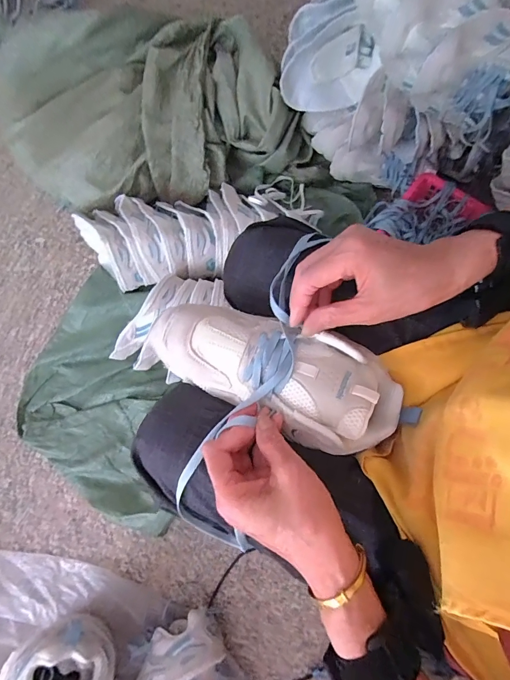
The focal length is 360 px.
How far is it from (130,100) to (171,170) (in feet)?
0.505

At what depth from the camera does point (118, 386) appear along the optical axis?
79.3 cm

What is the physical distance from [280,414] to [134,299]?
60.6 centimetres

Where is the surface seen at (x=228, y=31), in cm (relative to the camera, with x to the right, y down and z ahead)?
(-5.4, -64.6, 77.7)

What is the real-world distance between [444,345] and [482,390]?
106mm

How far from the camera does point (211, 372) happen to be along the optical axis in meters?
0.342

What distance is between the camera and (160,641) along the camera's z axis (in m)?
0.608

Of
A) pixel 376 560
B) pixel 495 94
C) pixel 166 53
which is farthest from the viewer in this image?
pixel 166 53

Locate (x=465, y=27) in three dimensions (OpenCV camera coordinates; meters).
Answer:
(0.303, -0.446, 0.515)

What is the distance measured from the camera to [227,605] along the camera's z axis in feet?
2.265

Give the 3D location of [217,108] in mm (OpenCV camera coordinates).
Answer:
(-77, -487, 777)

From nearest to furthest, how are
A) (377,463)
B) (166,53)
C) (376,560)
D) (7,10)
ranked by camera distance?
(376,560), (377,463), (166,53), (7,10)

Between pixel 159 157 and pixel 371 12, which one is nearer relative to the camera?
pixel 371 12

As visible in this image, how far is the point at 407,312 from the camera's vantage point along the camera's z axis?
289mm

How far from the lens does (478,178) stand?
2.809 ft

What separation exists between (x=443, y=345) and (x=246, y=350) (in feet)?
0.606

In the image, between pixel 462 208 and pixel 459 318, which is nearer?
pixel 459 318

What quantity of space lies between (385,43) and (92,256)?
73.2cm

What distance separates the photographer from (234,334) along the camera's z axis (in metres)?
0.332

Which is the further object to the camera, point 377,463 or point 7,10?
point 7,10

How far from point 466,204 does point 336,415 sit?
0.710m

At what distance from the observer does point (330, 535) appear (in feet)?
0.780

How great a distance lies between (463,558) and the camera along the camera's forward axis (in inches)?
8.29
